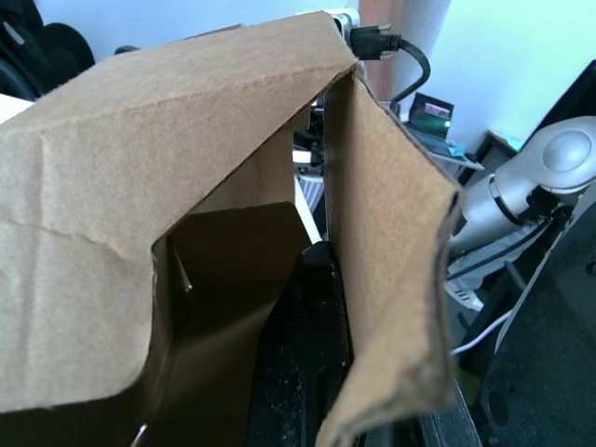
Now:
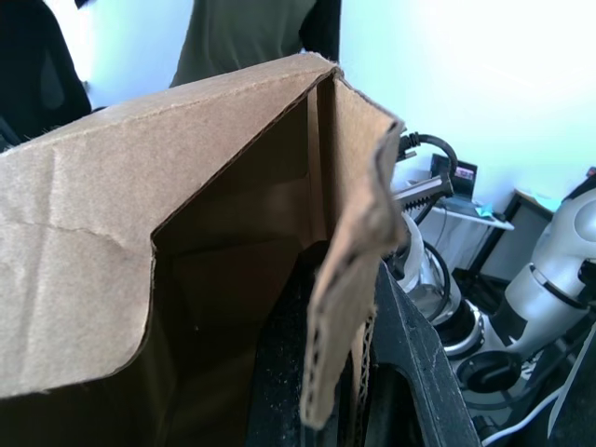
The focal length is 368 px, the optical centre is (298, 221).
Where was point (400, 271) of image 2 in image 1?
hidden
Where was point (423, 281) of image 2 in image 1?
hidden
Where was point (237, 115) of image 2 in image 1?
moved
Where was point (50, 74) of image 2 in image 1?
out of view
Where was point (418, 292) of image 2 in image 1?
hidden
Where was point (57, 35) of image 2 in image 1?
out of view
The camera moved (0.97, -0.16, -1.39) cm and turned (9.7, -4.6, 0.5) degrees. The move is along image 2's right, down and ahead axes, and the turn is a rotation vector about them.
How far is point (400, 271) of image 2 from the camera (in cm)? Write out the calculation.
Match in image 1: hidden, so can't triangulate
Depth ≈ 27.2 cm
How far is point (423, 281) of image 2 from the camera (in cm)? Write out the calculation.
Match in image 1: hidden, so can't triangulate
Depth ≈ 29.8 cm
